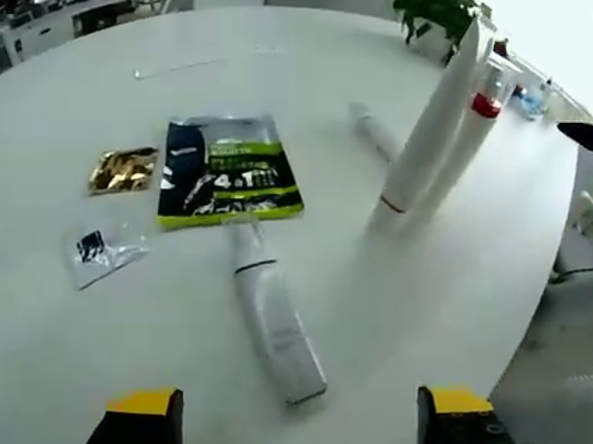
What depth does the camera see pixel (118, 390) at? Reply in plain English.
In camera coordinates, pixel (118, 390) has a depth of 13.3 cm.

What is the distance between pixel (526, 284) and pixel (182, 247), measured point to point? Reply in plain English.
The Euclidean distance from pixel (526, 284) to pixel (182, 247) measures 33.4 cm.

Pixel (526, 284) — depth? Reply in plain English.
The camera is separated from pixel (526, 284) by 24.2 cm.

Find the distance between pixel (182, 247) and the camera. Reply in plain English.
The camera sees pixel (182, 247) at a depth of 20.5 cm.

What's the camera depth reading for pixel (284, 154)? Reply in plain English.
The distance between the lens and pixel (284, 154) is 28.8 cm.

